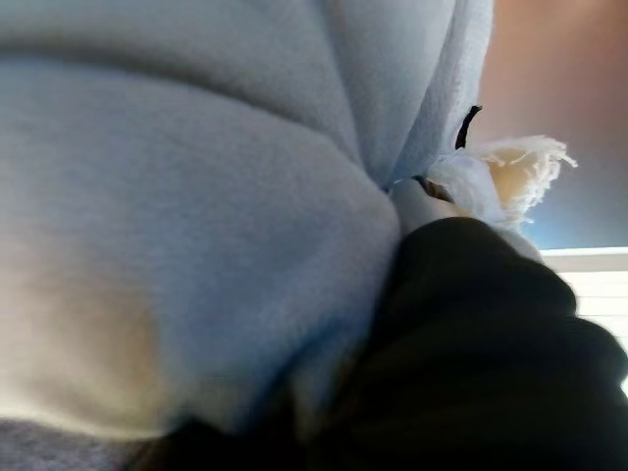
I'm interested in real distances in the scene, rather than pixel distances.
[request] Any idea how far point x=53, y=138 is from point x=233, y=301? A rough figure will do. Reply in plain English.
[reply] My estimate is 37 mm.
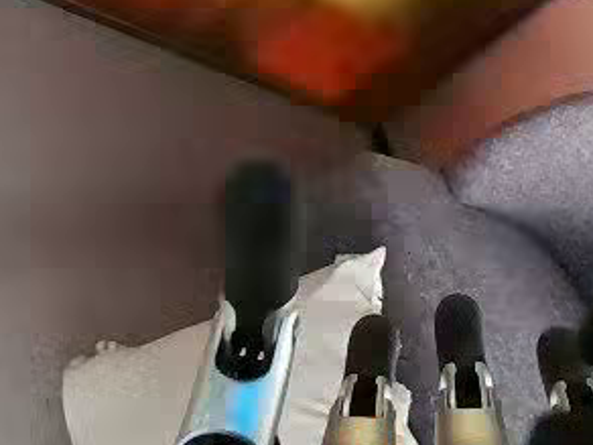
[request] Any idea how far point x=366, y=51 is from point x=309, y=23? A rough figure will do. Reply in plain English.
[reply] My estimate is 177 mm.
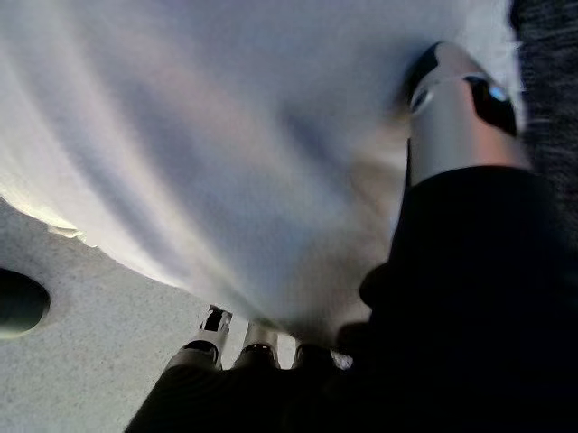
[request] Any idea how far point x=46, y=275 is from point x=83, y=391? A rough figure will do. Reply in plain English.
[reply] My estimate is 153 mm.
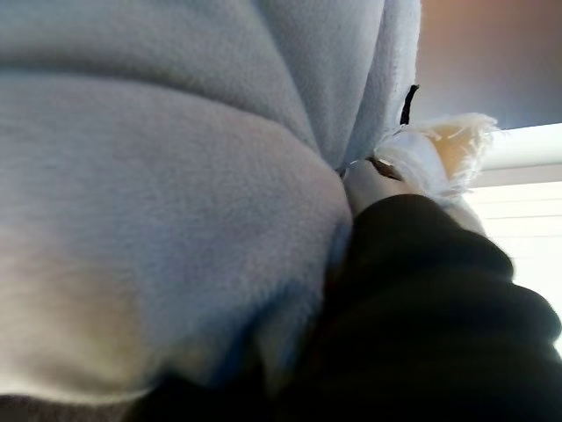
[request] Any idea how far point x=468, y=69 is from point x=541, y=113? A rough figure will do. Reply in plain English.
[reply] My estimate is 182 mm.
